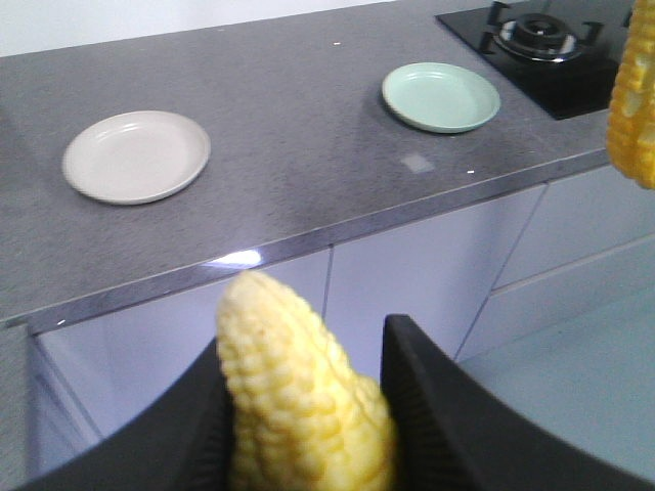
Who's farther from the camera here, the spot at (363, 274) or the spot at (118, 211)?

The spot at (363, 274).

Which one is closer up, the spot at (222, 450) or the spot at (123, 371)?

The spot at (222, 450).

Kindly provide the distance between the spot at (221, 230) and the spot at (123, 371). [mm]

258 millimetres.

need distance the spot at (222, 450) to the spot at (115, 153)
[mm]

740 millimetres.

